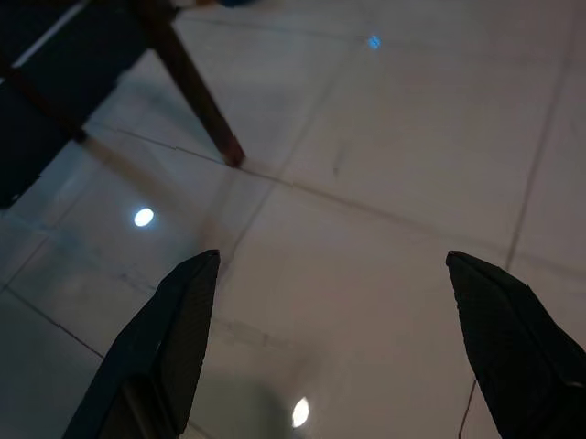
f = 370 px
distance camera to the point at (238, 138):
1.080 meters.
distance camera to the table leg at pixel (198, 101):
0.845 meters.
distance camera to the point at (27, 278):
1.001 meters.
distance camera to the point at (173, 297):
0.083 meters.
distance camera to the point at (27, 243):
1.063 meters.
